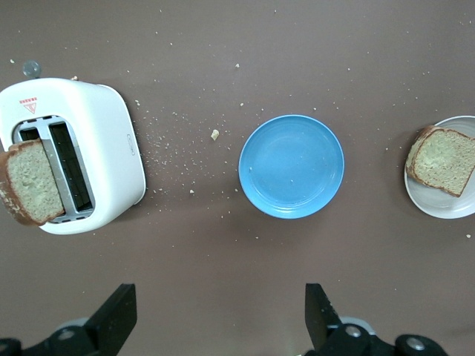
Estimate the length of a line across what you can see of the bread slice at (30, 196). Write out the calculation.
Real size ~ 10.5 cm
Opposite edges: (13, 145), (40, 225)
Apparent size = sqrt((40 - 13)**2 + (225 - 145)**2) = 84 px
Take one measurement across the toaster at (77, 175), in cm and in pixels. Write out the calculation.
Real size ~ 21.5 cm
Opposite edges: (51, 78), (92, 229)
Apparent size = sqrt((92 - 51)**2 + (229 - 78)**2) = 156 px
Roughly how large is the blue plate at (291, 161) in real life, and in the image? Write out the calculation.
Real size ~ 19.8 cm
Opposite edges: (253, 204), (329, 129)
Apparent size = sqrt((329 - 253)**2 + (204 - 129)**2) = 107 px
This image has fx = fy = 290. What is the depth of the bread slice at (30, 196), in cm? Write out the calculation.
Depth = focal length * real size / apparent size = 290 * 10.5 / 84 = 36.2 cm
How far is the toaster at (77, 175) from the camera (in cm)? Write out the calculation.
Depth = focal length * real size / apparent size = 290 * 21.5 / 156 = 40.0 cm
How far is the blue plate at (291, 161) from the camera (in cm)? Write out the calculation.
Depth = focal length * real size / apparent size = 290 * 19.8 / 107 = 53.7 cm
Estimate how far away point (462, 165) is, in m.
0.532
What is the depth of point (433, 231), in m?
0.591
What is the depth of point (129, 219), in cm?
58.8
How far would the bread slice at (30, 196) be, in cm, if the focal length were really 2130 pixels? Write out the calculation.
Depth = focal length * real size / apparent size = 2130 * 10.5 / 84 = 266.2 cm
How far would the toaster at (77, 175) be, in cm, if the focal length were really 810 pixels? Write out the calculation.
Depth = focal length * real size / apparent size = 810 * 21.5 / 156 = 111.6 cm
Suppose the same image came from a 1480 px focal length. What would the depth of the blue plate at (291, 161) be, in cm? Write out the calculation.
Depth = focal length * real size / apparent size = 1480 * 19.8 / 107 = 273.9 cm
